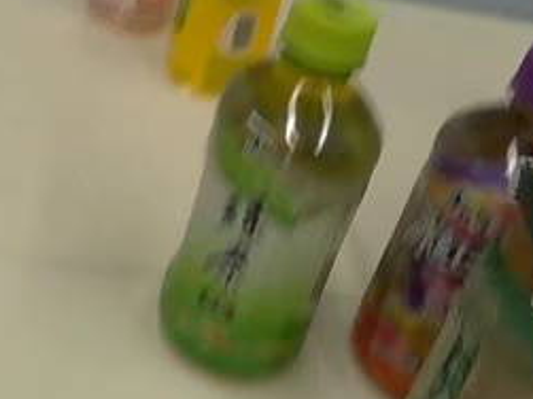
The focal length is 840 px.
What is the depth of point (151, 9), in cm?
56.2
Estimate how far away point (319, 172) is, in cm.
28.1
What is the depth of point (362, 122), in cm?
28.7
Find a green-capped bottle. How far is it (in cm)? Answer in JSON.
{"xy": [296, 139], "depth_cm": 27.9}
